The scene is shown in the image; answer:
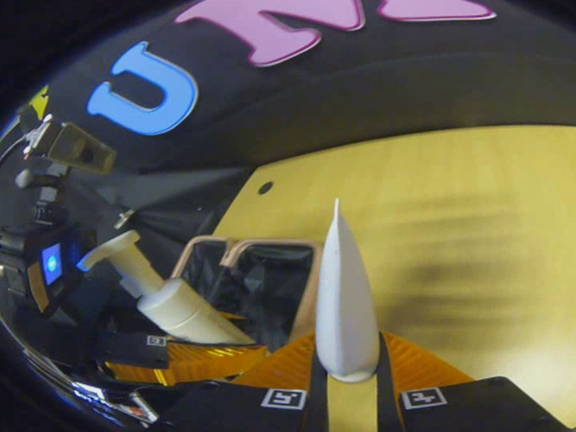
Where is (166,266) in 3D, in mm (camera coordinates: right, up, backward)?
(-583, -226, -979)

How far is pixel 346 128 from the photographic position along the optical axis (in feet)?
1.51

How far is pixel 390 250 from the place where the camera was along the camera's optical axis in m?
0.29

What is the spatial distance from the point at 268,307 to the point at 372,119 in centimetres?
42.2

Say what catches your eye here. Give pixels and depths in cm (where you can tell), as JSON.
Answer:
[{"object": "pump bottle", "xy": [170, 307], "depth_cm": 16.3}, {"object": "counter", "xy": [512, 252], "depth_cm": 17.8}, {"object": "white tube", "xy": [342, 299]}, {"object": "suitcase", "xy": [249, 275], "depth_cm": 41.2}]

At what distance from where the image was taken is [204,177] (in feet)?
2.42

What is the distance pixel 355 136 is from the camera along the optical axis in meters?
0.48

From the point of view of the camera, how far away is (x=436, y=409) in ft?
0.12

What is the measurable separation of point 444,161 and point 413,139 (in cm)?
10.2

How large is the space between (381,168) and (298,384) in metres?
0.41

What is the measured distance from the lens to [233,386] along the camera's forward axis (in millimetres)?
65

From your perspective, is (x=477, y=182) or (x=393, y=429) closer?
(x=393, y=429)

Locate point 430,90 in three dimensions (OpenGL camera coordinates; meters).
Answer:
(0.200, 0.245, -0.278)

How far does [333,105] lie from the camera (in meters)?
0.40

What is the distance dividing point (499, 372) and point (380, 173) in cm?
38.9

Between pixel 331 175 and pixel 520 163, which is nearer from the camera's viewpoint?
pixel 520 163

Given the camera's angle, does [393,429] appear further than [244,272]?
No

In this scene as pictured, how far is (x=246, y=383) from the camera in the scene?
7.3cm
